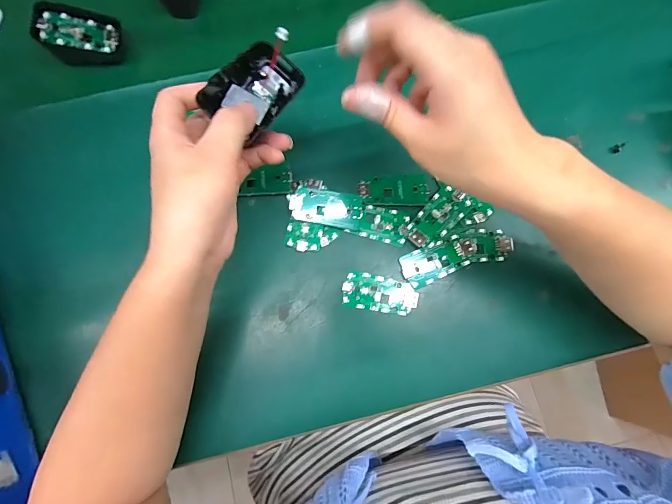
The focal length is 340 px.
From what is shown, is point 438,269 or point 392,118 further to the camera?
point 438,269

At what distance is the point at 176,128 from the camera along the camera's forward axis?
20.8cm

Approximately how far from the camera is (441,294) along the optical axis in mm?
302

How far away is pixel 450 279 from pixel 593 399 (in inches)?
39.96

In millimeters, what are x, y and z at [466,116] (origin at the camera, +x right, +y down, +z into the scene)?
(65, -68, 171)

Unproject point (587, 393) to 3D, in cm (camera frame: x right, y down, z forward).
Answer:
(73.2, 41.2, 99.2)

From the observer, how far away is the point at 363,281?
0.988ft

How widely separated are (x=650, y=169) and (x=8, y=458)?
583 millimetres

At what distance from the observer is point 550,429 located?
993 mm

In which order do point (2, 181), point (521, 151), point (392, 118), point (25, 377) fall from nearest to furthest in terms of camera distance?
1. point (521, 151)
2. point (392, 118)
3. point (25, 377)
4. point (2, 181)

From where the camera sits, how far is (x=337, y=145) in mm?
324

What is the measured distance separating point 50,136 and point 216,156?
29.6 cm

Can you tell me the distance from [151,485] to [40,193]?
0.294 meters

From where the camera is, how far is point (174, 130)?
0.205 meters

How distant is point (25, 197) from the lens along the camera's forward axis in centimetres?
32.9

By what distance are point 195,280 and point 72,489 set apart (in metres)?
0.137

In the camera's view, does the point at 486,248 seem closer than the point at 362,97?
No

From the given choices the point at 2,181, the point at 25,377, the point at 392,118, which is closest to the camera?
the point at 392,118

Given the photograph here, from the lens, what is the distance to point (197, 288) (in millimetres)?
203

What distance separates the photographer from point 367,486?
23.6 cm

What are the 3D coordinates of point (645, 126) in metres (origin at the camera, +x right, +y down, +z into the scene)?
(0.296, -0.121, 0.327)

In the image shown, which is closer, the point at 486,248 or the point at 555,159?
the point at 555,159

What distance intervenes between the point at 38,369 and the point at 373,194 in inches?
12.86
